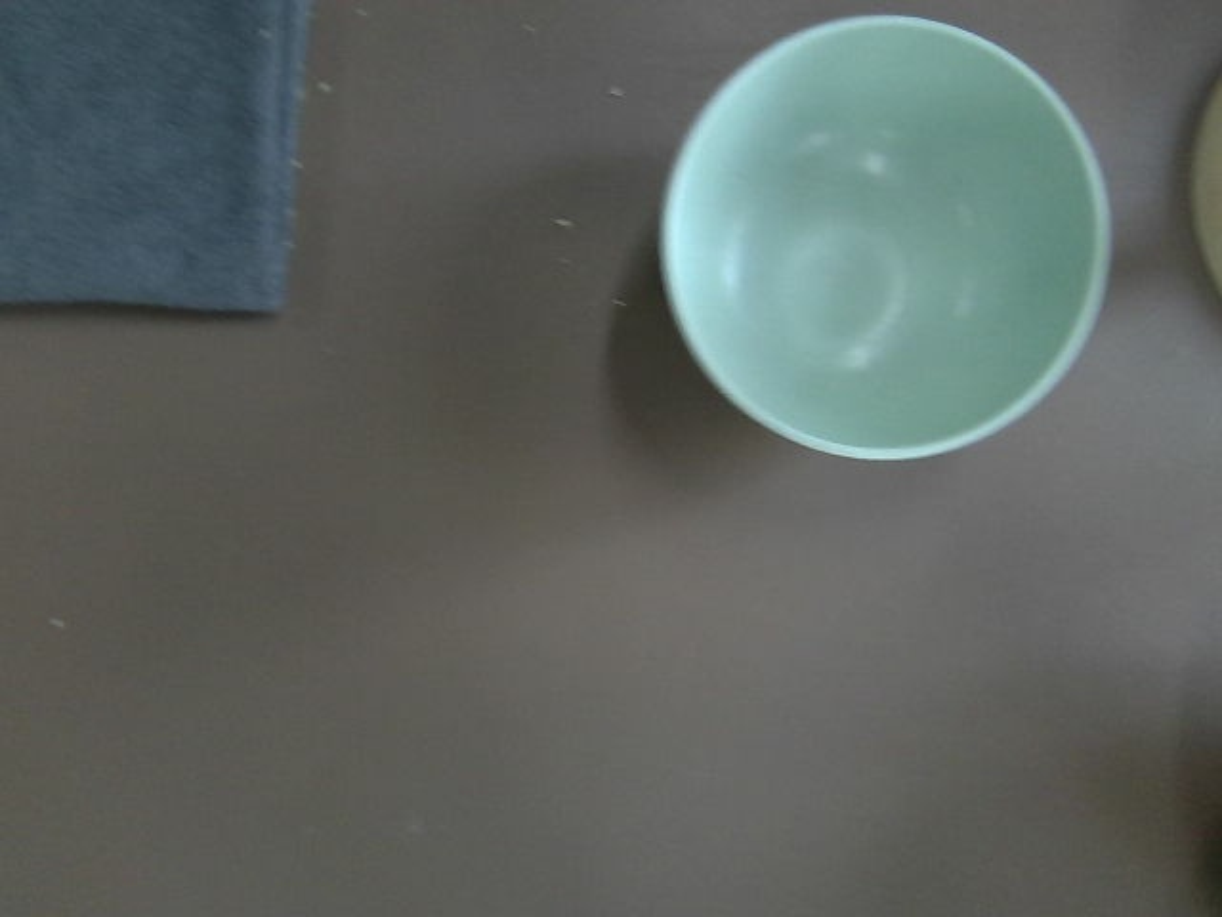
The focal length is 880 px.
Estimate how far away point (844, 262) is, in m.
0.316
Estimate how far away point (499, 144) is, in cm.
31.2
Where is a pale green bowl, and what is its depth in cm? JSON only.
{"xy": [888, 239], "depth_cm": 31.6}
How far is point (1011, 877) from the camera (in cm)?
31.4
